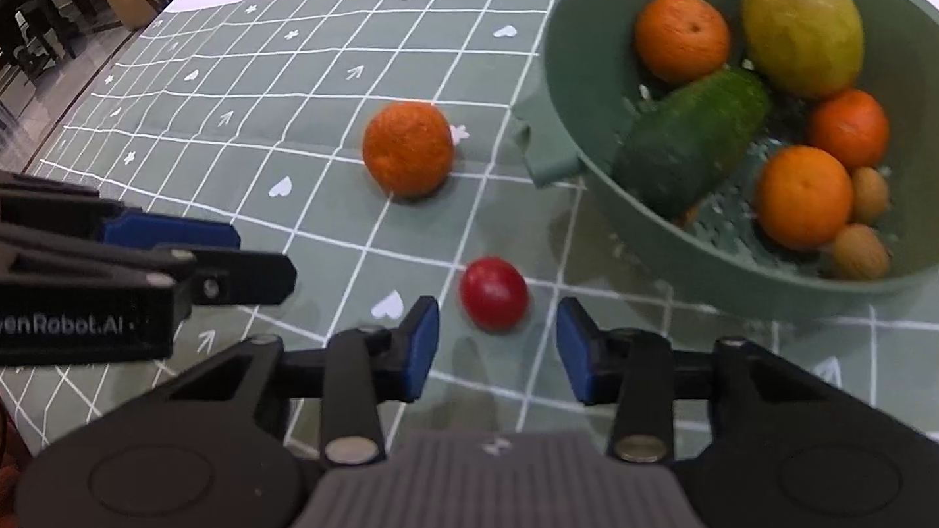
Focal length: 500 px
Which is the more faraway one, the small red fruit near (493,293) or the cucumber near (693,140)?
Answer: The small red fruit.
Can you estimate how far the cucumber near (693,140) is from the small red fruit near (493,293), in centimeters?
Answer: Around 9.4 cm.
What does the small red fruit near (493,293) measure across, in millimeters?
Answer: Around 27 mm.
